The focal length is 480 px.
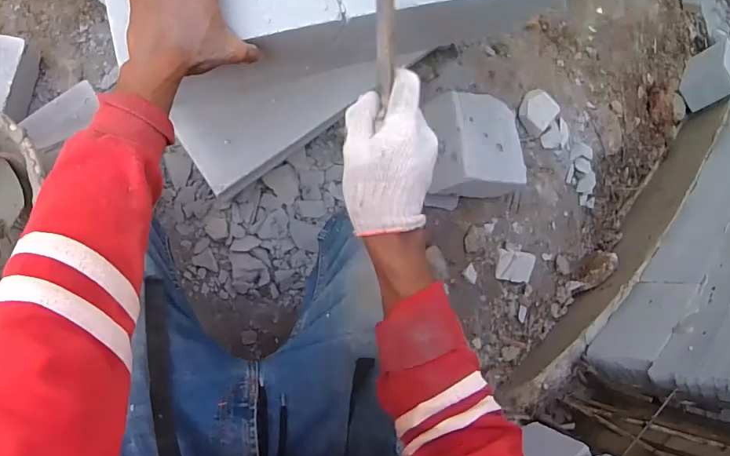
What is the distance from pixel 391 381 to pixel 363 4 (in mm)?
380

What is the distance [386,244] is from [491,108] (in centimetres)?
53.0

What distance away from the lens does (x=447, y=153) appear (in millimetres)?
798

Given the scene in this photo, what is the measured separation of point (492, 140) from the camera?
84.3 centimetres

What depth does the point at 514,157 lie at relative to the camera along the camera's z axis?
34.64 inches

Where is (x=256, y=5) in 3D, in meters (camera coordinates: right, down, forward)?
(-0.102, -0.222, 0.435)

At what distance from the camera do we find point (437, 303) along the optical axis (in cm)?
42.8

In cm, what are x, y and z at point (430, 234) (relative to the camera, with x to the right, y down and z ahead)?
(12.8, 1.4, 94.2)

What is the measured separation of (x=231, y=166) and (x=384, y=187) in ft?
0.953

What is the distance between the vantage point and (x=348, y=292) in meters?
0.613

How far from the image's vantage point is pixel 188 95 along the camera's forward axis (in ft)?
1.924

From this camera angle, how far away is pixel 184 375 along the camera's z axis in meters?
0.502

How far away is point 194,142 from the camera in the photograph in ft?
1.999

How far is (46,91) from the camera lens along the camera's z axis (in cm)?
70.9

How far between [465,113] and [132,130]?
2.034 feet

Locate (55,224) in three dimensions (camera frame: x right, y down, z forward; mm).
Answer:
(-187, 3, 251)
